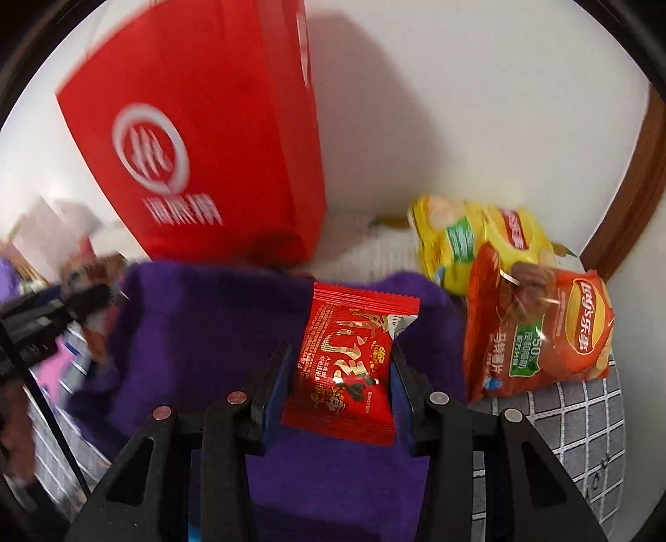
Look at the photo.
Input: What's the range from the camera to the yellow chip bag at column 470, row 242, in cm?
Output: I'd estimate 20.1cm.
Input: For this image, determine the depth of the point at column 485, row 117. Measure in cm.
Output: Looks like 19.7cm.
Input: Checking: how far is the purple cloth at column 200, row 334 from my camera right now, in cm?
Output: Roughly 21.4cm from the viewpoint.
Input: is the orange chip bag at column 541, row 334 nearer to camera compared to the point at column 335, row 146
Output: Yes
Input: Tell me how far into the scene the small red snack packet at column 346, row 367 sits, measured from the camera. Measure in cm.
Output: Estimated at 10.0cm.
Input: What's the distance from my viewpoint to the point at column 512, row 117, in cm?
Output: It's about 18.6cm away.
Input: Can you tell how far the point at column 341, row 111 is from the camera, in cm?
Output: Its depth is about 22.1cm.
Input: What's the range from the camera to the point at column 508, row 163, in cm?
Output: About 23.3cm from the camera.
